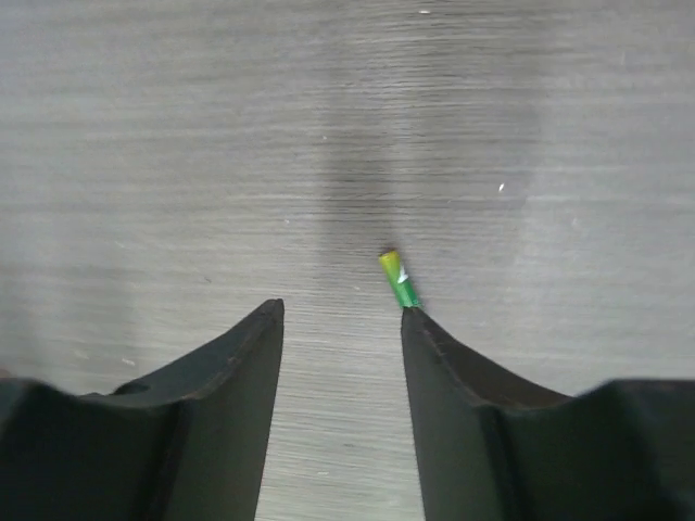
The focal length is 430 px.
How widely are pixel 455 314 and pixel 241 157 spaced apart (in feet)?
0.467

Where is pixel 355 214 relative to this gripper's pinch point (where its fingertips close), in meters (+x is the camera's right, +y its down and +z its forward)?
(0.006, -0.042, 0.076)

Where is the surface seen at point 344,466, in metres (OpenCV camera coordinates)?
(-0.003, 0.129, 0.264)

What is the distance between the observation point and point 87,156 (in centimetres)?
24.3

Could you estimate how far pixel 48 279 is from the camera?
267mm

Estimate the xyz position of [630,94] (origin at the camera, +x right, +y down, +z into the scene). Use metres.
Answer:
(0.128, -0.075, 0.191)

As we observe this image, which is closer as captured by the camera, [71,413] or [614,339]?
[71,413]

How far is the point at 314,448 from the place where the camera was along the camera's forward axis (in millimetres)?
265

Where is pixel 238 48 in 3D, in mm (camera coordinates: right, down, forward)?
(-56, -108, 214)

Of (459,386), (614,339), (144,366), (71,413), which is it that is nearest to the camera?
(71,413)

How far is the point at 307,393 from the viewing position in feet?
0.840

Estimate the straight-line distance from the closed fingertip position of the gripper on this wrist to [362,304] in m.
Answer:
0.088

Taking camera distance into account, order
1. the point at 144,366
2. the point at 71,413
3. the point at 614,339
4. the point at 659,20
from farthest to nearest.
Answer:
the point at 144,366, the point at 614,339, the point at 659,20, the point at 71,413

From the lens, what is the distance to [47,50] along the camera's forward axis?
23.1 cm

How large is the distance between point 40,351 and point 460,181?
0.950ft

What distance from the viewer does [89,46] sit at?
0.227 m

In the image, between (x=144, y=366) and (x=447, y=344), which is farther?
(x=144, y=366)

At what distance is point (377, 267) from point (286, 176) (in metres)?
0.069

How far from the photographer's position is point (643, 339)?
216 mm

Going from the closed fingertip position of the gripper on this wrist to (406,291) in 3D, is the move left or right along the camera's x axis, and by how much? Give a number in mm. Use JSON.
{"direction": "right", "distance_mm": 33}

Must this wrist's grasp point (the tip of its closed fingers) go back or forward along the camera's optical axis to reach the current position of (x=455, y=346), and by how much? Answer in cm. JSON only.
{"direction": "back", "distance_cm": 4.8}

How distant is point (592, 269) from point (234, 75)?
207 millimetres

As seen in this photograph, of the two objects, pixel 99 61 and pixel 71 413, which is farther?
pixel 99 61

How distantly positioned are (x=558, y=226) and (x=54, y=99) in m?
0.281

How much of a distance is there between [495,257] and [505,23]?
0.110 meters

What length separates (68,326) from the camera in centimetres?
27.3

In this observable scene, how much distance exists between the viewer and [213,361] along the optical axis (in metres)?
0.089
